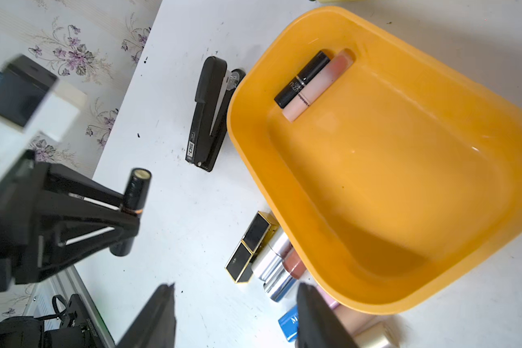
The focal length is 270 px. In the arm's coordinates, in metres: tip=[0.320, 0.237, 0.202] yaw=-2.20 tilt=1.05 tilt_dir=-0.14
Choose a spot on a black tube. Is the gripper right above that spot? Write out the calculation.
Black tube: at (302, 79)
Where the gripper would land: (377, 285)
Offset right in the image: about -0.036 m
Offset up in the image: about 0.201 m
Image right, in the arm's axes = (cos(yaw), sin(yaw)) = (cos(-2.20), sin(-2.20)) = (-0.589, -0.808)
Image up, in the arm's axes = (-sin(yaw), cos(yaw)) = (0.808, -0.589)
Move = offset right * image right + offset up * image up = -0.036 * (-0.589, -0.808) + 0.201 * (0.808, -0.589) = (0.184, -0.089) m
Goal = tip + move = (0.320, 0.237) + (0.184, -0.089) = (0.504, 0.148) m
Length of the move = sqrt(0.184^2 + (-0.089)^2) = 0.204 m
Lined up (within 0.02 m)? 0.204 >= 0.02, so no
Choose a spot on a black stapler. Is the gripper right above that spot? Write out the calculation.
Black stapler: at (208, 116)
Where the gripper would land: (377, 285)
Offset right in the image: about -0.174 m
Offset up in the image: about 0.198 m
Image right, in the arm's axes = (cos(yaw), sin(yaw)) = (cos(-2.20), sin(-2.20)) = (-0.589, -0.808)
Image up, in the arm's axes = (-sin(yaw), cos(yaw)) = (0.808, -0.589)
Move = offset right * image right + offset up * image up = -0.174 * (-0.589, -0.808) + 0.198 * (0.808, -0.589) = (0.262, 0.024) m
Goal = tip + move = (0.320, 0.237) + (0.262, 0.024) = (0.582, 0.261) m
Length of the move = sqrt(0.262^2 + 0.024^2) = 0.263 m
Lined up (within 0.02 m)? 0.263 >= 0.02, so no
